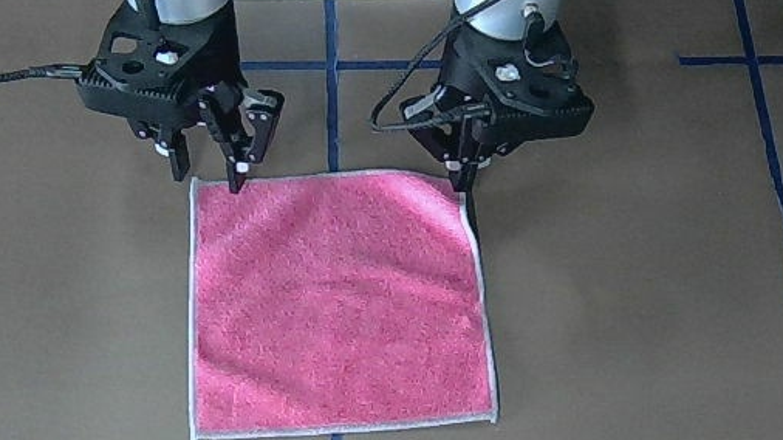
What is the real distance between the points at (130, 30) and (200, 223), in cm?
20.3
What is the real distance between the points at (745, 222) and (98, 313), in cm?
56.6
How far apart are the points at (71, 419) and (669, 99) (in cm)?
60.7
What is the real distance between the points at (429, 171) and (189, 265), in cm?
22.4
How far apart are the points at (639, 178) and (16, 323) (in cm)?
55.3
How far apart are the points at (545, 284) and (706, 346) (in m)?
0.14
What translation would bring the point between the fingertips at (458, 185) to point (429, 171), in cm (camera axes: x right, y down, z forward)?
-2.5, -1.5, 1.7
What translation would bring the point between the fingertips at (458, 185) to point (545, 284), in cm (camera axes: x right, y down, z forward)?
7.4, 8.6, -0.8
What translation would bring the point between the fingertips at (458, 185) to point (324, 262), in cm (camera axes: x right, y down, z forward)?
-11.5, 6.8, -1.8
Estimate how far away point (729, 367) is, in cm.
88.4
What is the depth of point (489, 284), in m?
0.91
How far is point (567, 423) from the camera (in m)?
0.86
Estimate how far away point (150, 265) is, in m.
0.90
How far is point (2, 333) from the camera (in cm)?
87.4
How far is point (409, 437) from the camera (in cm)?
84.9
